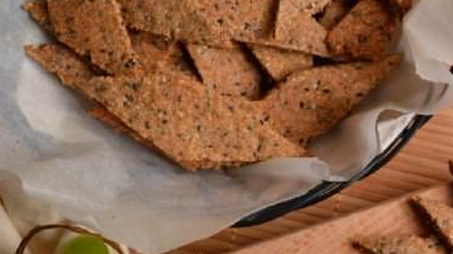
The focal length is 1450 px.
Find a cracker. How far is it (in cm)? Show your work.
Position in the image: (174, 112)
Opposite edges: (26, 48), (305, 154)
Apparent size = sqrt((305 - 26)^2 + (154 - 48)^2) = 298 px
Physical size ≈ 10.9 cm
Distance from the camera = focal length * physical size / apparent size = 1450 * 10.9 / 298 = 53.0 cm
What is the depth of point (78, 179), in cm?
53.2
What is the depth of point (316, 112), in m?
0.542
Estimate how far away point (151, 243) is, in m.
0.521
